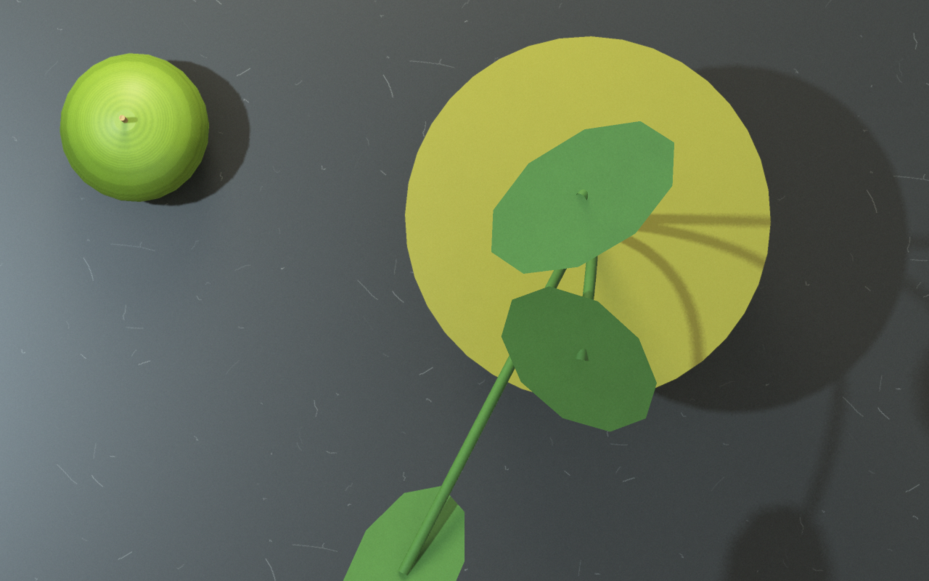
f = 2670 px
Question: Which of the spot at (651, 561) and the spot at (423, 571) is the camera farther from?
Answer: Between the spot at (423, 571) and the spot at (651, 561), the one that lies farther from the camera is the spot at (651, 561).

Question: what depth is the spot at (472, 170) at
Answer: The photo places the spot at (472, 170) at a depth of 1091 millimetres.

Question: Could you work out the distance between the spot at (469, 115) and the spot at (625, 309)?
Answer: The spot at (469, 115) and the spot at (625, 309) sit about 102 millimetres from each other.

